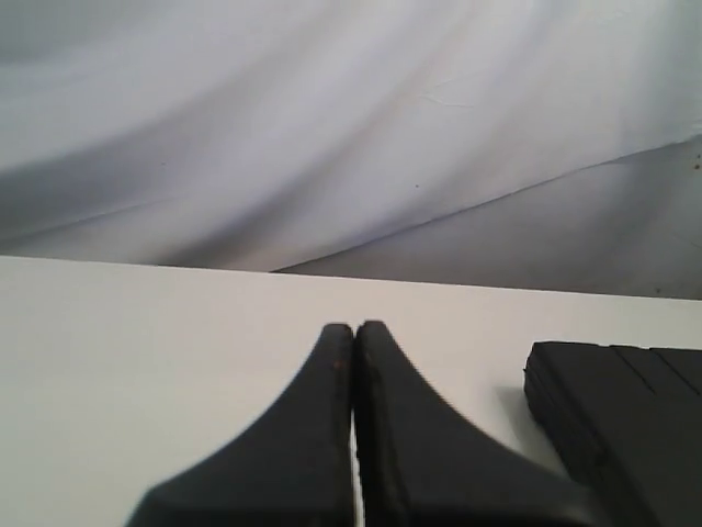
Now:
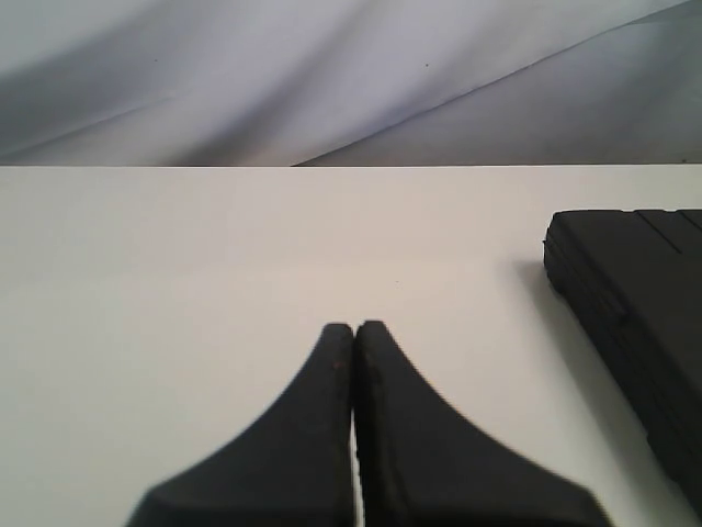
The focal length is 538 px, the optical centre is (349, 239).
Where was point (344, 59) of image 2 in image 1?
[341, 175]
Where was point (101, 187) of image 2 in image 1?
[95, 282]
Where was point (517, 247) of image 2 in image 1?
[499, 373]
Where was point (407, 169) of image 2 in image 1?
[394, 284]
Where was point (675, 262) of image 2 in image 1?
[649, 403]
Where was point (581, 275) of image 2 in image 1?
[560, 408]
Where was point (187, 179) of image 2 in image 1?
[180, 280]
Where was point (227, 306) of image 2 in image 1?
[208, 417]
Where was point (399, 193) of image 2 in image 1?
[386, 308]
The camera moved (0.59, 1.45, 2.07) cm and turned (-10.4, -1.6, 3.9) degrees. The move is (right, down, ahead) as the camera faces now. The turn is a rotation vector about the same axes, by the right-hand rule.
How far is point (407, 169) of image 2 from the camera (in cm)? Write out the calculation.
Same point in image 1: (394, 284)
Lens distortion: small
Corrected for the turn = (394, 284) rotated by (10.4, 1.6, -3.9) degrees = (409, 182)
Shift in y = 182 - 169 = 13 px
Pixels from centre = 182 - 239 = -57 px
Depth = (focal length * move down - pixels from centre * move ahead) / shift = (538 * 1.45 - (-57) * 2.07) / 13 = (780.1 - (-117.99)) / 13 = 898.09 / 13 = 69.1 cm
